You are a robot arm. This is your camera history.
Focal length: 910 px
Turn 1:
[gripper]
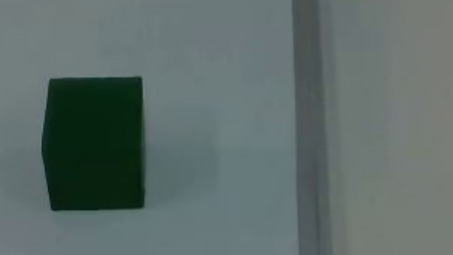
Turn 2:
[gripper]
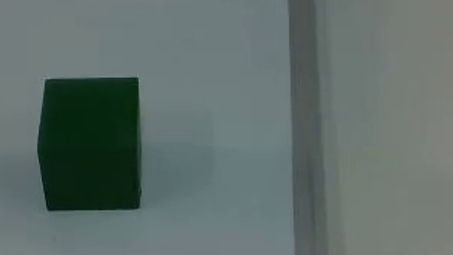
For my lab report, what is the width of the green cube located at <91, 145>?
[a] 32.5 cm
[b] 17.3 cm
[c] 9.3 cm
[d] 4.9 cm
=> d
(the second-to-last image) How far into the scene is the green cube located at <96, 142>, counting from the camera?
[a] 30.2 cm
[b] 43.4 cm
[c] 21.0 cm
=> b
